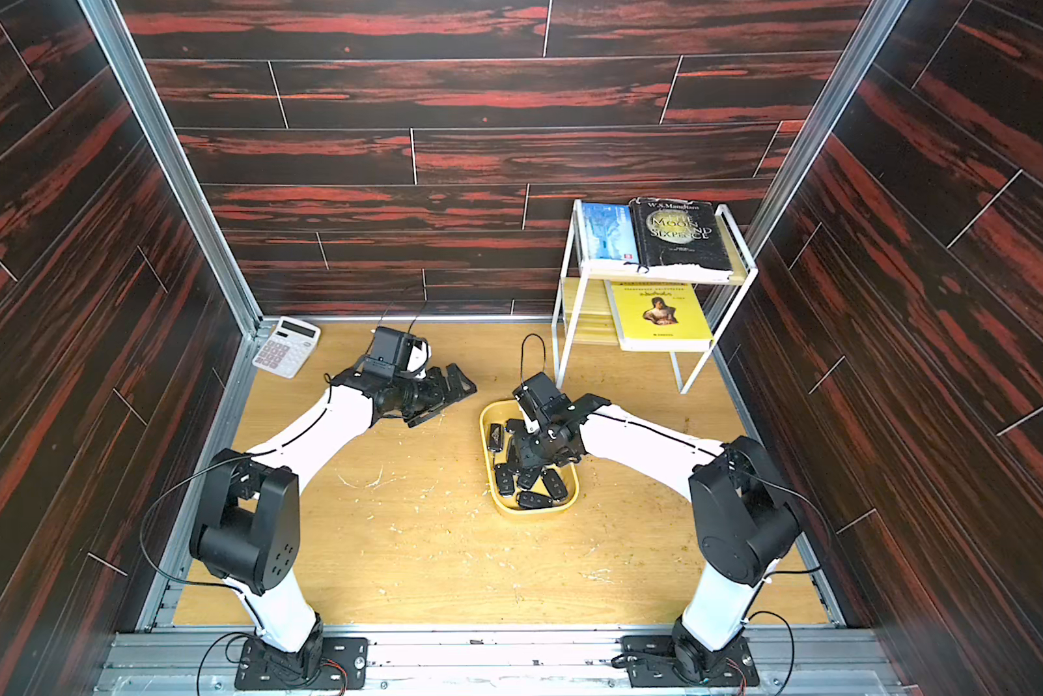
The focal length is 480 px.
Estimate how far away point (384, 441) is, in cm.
101.8
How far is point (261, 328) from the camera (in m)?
1.255
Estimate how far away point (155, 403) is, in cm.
89.2
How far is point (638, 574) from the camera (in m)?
0.845
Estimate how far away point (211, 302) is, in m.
1.087
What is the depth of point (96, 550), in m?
0.735
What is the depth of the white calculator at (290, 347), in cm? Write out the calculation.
True size ≈ 14.8 cm
Opposite edges: (273, 373), (306, 321)
Size in the image = sqrt((306 - 273)^2 + (373 - 321)^2) = 62 px
Depth = focal length * true size / size in the image = 480 * 14.8 / 62 = 114.6 cm
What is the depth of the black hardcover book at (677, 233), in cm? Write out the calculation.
True size ≈ 16.0 cm
Opposite edges: (633, 234), (721, 232)
Size in the image = sqrt((721 - 633)^2 + (234 - 232)^2) = 88 px
Depth = focal length * true size / size in the image = 480 * 16.0 / 88 = 87.3 cm
